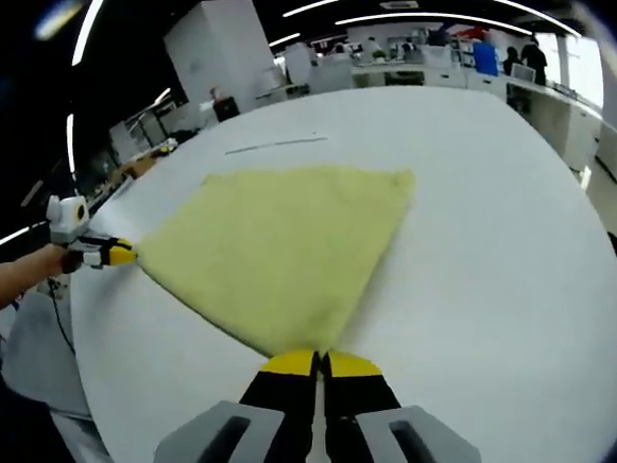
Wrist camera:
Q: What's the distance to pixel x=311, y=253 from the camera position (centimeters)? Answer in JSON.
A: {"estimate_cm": 17.6}
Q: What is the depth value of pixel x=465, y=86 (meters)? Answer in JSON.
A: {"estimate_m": 1.307}
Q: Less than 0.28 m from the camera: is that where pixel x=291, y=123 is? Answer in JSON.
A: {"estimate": false}
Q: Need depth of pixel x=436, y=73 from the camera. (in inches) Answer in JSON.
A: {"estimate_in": 54.5}
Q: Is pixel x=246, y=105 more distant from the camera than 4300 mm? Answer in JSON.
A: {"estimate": false}
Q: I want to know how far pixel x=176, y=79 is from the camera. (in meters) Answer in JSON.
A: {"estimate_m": 2.341}
